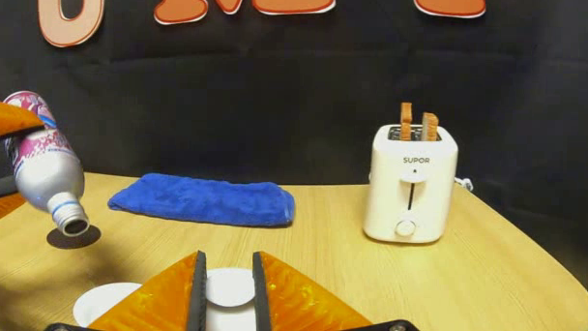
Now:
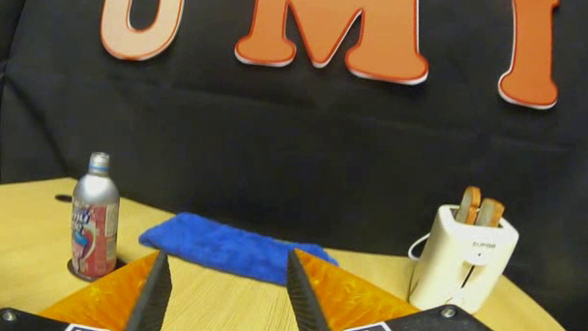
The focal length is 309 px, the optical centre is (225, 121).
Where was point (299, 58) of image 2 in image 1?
[211, 10]
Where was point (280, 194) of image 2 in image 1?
[227, 139]
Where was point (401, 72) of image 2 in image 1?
[309, 3]
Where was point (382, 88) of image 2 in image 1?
[295, 22]
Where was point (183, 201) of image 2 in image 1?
[145, 164]
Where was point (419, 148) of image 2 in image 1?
[345, 73]
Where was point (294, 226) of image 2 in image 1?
[249, 168]
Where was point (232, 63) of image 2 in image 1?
[155, 28]
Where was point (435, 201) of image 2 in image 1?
[379, 122]
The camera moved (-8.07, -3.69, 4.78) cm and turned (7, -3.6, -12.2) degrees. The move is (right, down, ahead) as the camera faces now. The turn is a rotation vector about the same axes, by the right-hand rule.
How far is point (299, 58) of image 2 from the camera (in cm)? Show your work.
Same point in image 1: (211, 10)
Lens distortion: too large to triangulate
Depth by eye: about 54.3 cm
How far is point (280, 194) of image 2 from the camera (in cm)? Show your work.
Same point in image 1: (227, 139)
Lens distortion: too large to triangulate
Depth by eye: about 56.7 cm
